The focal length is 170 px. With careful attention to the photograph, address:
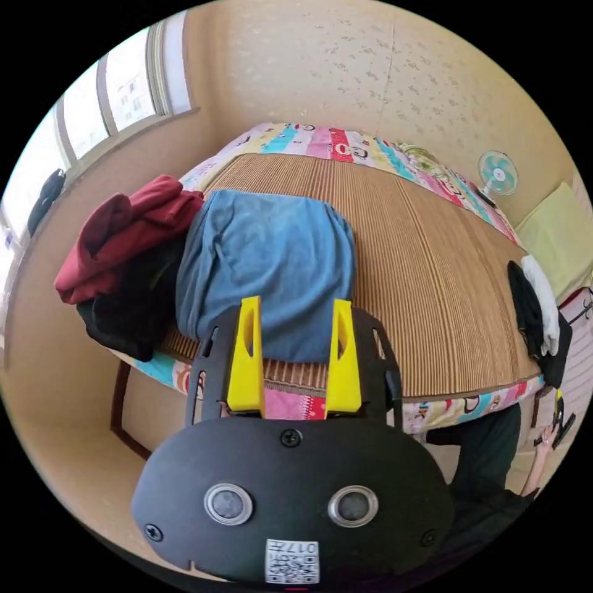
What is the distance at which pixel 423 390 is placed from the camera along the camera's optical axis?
213mm

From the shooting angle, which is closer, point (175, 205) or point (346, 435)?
point (346, 435)

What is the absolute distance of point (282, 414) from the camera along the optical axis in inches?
8.27

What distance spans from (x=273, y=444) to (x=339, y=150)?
955 mm

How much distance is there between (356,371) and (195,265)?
0.809 ft

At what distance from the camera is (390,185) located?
1.592ft

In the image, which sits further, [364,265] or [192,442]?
[364,265]

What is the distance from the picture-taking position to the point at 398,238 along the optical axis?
0.359m

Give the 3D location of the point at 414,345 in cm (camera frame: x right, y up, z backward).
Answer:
(19.1, -6.9, -24.7)

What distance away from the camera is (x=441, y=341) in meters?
0.250

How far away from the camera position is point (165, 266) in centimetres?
21.2

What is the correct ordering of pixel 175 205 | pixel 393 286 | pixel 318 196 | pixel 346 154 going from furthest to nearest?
pixel 346 154 → pixel 318 196 → pixel 393 286 → pixel 175 205

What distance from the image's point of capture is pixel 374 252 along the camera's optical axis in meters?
0.333

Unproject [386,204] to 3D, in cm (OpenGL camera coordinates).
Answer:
(25.4, 28.7, -42.3)

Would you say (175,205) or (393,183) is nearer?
(175,205)

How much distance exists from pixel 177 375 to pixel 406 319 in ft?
1.280

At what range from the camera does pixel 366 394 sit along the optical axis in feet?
0.214

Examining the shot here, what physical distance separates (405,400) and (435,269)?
0.975 ft

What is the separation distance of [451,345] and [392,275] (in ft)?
0.585

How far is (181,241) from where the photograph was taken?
0.236 m

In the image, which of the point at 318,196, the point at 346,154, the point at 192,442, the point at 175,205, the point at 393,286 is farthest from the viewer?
the point at 346,154

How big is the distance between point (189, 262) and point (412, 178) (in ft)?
2.886

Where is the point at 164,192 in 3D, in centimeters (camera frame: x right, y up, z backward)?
(-21.6, 17.8, -19.6)
